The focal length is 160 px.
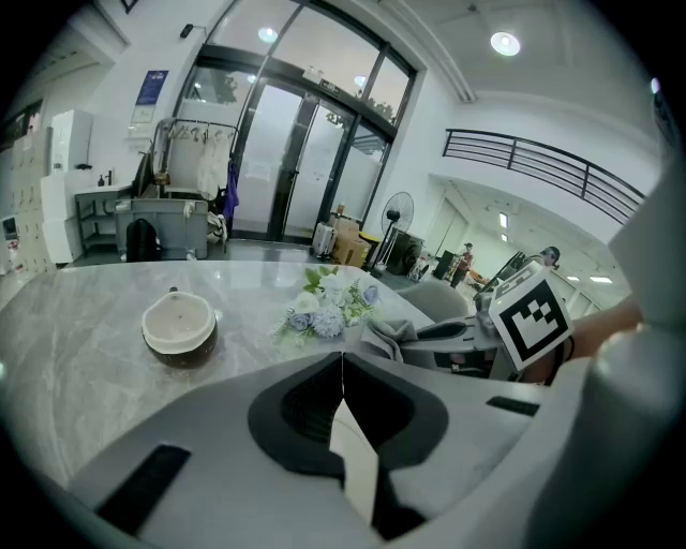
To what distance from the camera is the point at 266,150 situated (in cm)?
184.6

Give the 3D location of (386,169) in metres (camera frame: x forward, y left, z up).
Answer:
(2.814, -0.901, 2.043)

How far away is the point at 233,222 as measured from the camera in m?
2.141

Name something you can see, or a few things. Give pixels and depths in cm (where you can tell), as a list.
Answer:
- cloth (387,337): 20.0 cm
- box (355,456)

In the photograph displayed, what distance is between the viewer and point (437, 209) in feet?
12.884

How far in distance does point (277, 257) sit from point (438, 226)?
4559 millimetres

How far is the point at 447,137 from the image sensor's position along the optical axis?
9.125 ft

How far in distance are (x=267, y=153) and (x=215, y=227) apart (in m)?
1.268

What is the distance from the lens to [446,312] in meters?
0.635

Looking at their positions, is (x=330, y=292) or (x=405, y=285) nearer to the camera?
(x=330, y=292)

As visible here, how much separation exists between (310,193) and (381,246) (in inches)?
58.30

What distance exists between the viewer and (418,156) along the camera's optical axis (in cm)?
274.8

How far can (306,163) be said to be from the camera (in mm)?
2207

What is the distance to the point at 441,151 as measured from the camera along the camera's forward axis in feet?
9.651

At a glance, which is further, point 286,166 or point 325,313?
point 286,166

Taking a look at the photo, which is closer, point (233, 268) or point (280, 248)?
point (233, 268)

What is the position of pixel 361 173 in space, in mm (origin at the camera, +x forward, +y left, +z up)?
(2760, -397, 1896)

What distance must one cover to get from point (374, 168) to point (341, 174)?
80.4 centimetres
